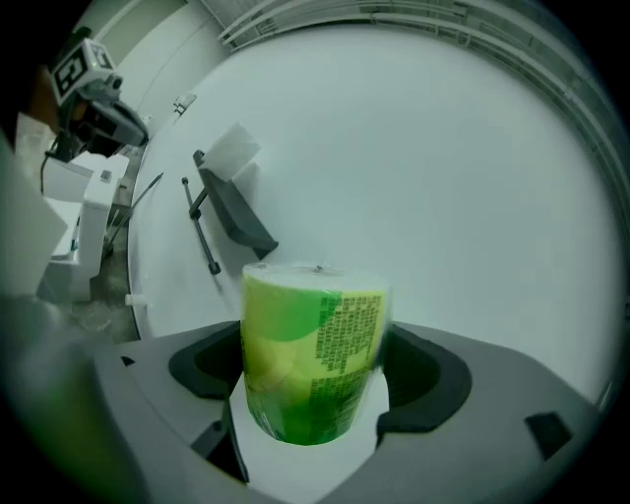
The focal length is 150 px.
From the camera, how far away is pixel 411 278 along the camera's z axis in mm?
189

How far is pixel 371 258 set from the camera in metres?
0.211

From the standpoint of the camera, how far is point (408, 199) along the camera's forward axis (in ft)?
0.671

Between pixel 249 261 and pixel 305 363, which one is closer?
pixel 305 363

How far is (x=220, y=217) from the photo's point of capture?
0.607 ft

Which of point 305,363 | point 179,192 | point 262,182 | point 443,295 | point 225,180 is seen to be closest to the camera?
point 305,363

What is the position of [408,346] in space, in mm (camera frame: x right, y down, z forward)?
(41, 42, 51)

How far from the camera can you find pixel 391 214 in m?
0.210

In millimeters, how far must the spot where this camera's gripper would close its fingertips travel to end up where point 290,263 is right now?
148

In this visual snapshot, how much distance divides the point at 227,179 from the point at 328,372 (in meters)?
0.338

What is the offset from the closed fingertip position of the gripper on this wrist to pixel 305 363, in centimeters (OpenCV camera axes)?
(0.4, -1.0, -5.9)

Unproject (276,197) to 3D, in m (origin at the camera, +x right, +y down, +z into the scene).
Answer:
(-0.072, -0.102, 0.278)

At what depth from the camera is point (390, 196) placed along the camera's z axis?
0.214 metres

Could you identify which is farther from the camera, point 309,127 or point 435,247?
point 309,127

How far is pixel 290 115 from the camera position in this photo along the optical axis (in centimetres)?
31.2

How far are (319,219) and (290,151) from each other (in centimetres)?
17.8

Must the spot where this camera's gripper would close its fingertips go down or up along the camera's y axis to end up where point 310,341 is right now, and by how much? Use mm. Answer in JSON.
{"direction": "up", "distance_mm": 20}

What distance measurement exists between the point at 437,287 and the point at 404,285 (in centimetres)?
5.2

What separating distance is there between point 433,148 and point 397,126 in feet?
0.278

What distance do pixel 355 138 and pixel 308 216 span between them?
0.610 ft

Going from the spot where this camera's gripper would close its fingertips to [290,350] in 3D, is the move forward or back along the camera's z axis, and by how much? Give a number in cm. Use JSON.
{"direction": "back", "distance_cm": 5.8}

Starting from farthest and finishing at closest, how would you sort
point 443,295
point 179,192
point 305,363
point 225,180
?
point 179,192 → point 225,180 → point 443,295 → point 305,363

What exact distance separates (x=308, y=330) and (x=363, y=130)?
0.349 meters

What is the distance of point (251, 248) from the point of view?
279mm

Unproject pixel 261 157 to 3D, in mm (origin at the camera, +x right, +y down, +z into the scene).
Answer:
(-122, -221, 312)

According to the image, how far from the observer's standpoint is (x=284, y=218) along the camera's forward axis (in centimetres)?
26.4

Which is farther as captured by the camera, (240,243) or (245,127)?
(245,127)
